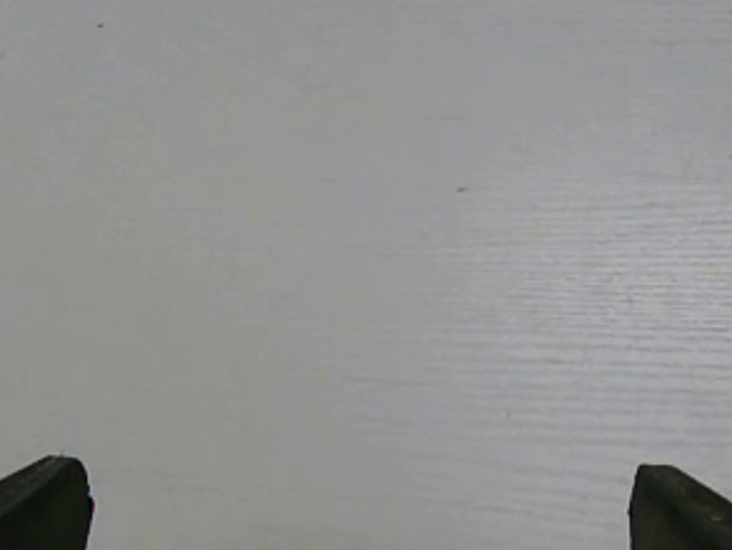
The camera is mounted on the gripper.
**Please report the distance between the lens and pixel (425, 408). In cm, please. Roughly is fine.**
35

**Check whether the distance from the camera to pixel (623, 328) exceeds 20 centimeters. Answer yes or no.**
Yes

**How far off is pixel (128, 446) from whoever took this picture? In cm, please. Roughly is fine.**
37

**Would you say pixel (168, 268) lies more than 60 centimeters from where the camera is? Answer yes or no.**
No

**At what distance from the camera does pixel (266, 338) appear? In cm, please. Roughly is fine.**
37

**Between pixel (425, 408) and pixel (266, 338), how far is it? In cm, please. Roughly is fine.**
7

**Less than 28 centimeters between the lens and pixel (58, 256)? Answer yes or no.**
No

